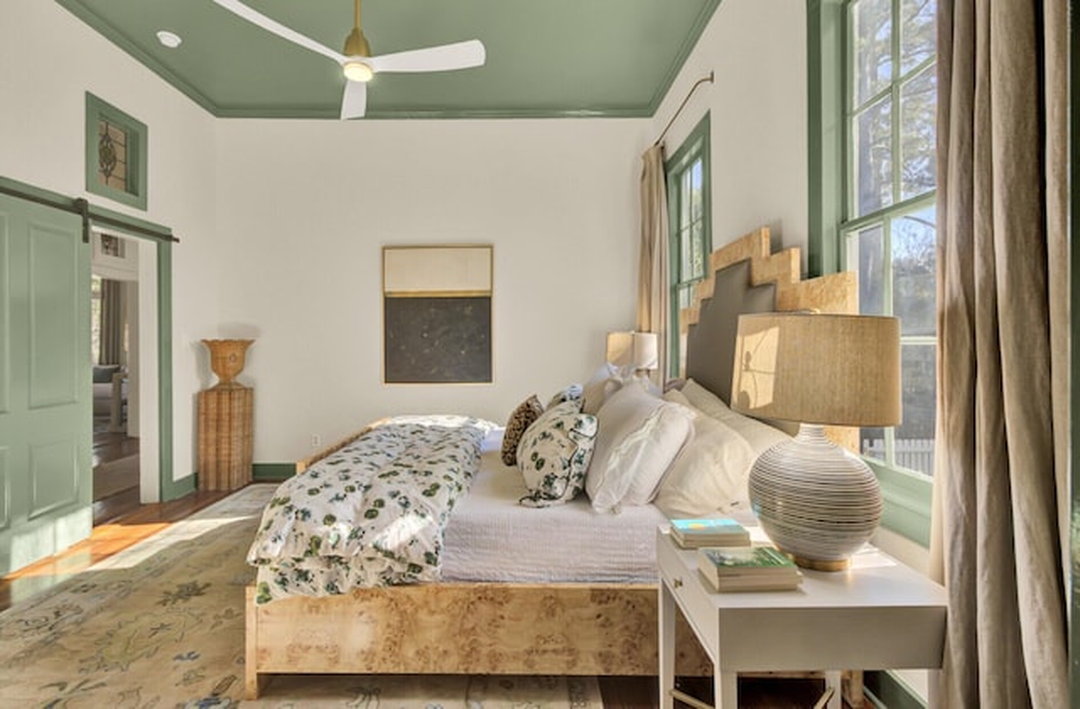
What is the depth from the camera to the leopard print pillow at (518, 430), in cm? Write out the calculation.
Opposite edges: (536, 395), (502, 462)
Actual size across the line of sight ≈ 35.9 cm
Size in pixels = √((536 − 502)² + (462 − 395)²) = 75 px
Focal length ≈ 540 px
Distance from the camera = focal length × actual size / size in pixels = 540 × 35.9 / 75 = 258.5 cm
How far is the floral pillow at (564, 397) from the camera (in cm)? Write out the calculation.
Opposite edges: (545, 406), (582, 396)
Actual size across the line of sight ≈ 20.6 cm
Size in pixels = √((582 − 545)² + (406 − 396)²) = 38 px
Distance from the camera = focal length × actual size / size in pixels = 540 × 20.6 / 38 = 292.7 cm
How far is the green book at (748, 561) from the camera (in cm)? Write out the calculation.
Opposite edges: (699, 563), (793, 561)
Actual size across the line of sight ≈ 21.2 cm
Size in pixels = √((793 − 699)² + (563 − 561)²) = 94 px
Distance from the camera = focal length × actual size / size in pixels = 540 × 21.2 / 94 = 121.8 cm
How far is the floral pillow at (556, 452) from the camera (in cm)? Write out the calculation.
Opposite edges: (566, 400), (543, 506)
Actual size across the line of sight ≈ 39.3 cm
Size in pixels = √((566 − 543)² + (506 − 400)²) = 108 px
Distance from the camera = focal length × actual size / size in pixels = 540 × 39.3 / 108 = 196.5 cm
